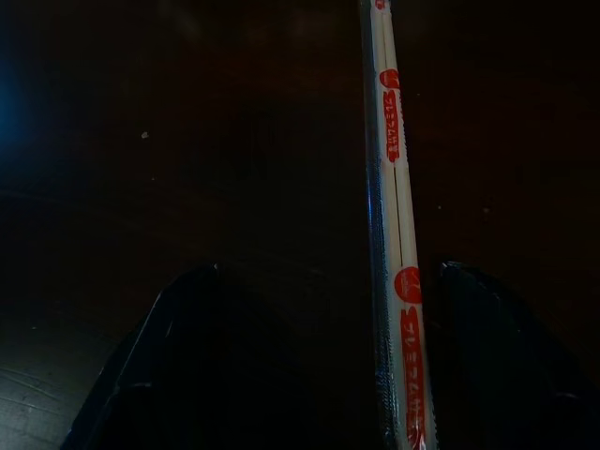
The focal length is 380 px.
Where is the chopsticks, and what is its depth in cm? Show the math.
Pixel: (394, 234)
Edges: (368, 228), (413, 223)
Apparent size = √((413 - 368)² + (228 - 223)²) = 45 px
Real size ≈ 1.3 cm
Distance = focal length × real size / apparent size = 380 × 1.3 / 45 = 11.0 cm
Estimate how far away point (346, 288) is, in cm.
10.6
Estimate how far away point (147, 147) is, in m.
0.127
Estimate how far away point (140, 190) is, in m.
0.120
